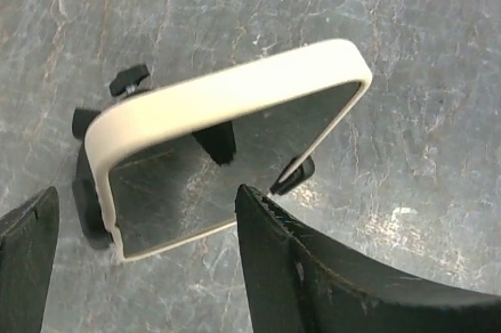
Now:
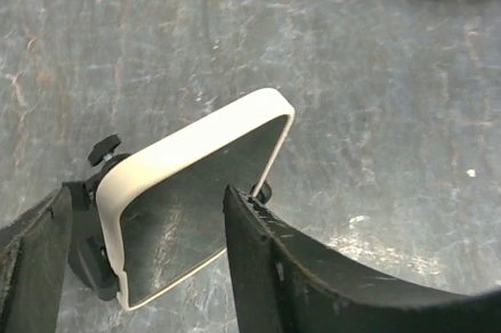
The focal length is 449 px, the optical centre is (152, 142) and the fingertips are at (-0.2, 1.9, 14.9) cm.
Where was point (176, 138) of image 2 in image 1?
[201, 88]
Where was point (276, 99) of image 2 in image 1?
[351, 57]
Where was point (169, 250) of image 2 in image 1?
[188, 200]
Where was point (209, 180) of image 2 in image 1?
[248, 133]
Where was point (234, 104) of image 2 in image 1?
[289, 55]
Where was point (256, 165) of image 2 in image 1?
[303, 129]
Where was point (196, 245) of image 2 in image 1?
[218, 201]
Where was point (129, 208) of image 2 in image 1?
[128, 159]
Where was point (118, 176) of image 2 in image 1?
[113, 123]
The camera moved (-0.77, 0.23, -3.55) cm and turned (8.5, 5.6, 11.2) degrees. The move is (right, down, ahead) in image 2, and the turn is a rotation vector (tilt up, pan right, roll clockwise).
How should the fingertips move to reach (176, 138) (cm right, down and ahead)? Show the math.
Match in image 1: (201, 88)
Lens distortion: small
Without the rotation = (201, 88) rotated by (-8.5, -5.6, -11.2) degrees = (152, 150)
Shift in x = 152 − 176 = -24 px
Pixels from centre = 152 − 152 = 0 px
Depth = (focal length × move right − pixels from centre × move ahead) / shift = (449 × (-0.77) − 0 × (-3.55)) / (-24) = (-345.73 − 0) / (-24) = -345.73 / (-24) = 14.4 cm
Right of the camera = (x − centre x) × depth / focal length = (176 − 152) × 14.4 / 449 = 0.8 cm
Down from the camera = (y − centre y) × depth / focal length = (138 − 142) × 14.4 / 449 = -0.1 cm
From the fingertips = (right, down, depth) − fingertips = (0.8, -0.1, 14.4) − (-0.2, 1.9, 14.9) = (1.0, -2.0, -0.5) cm
Between the fingers? maybe
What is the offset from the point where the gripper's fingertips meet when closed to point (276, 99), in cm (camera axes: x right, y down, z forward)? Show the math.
Match in image 1: (351, 57)
Lens distortion: small
Without the rotation = (351, 57) rotated by (-8.5, -5.6, -11.2) degrees = (284, 95)
Shift in x = 284 − 276 = 8 px, too small to triangulate
Depth ≈ 15.0 cm
Right of the camera = (x − centre x) × depth / focal length = (276 − 152) × 15.0 / 449 = 4.1 cm
Down from the camera = (y − centre y) × depth / focal length = (99 − 142) × 15.0 / 449 = -1.4 cm
From the fingertips = (right, down, depth) − fingertips = (4.1, -1.4, 15.0) − (-0.2, 1.9, 14.9) = (4.3, -3.3, 0.1) cm
Between the fingers? no
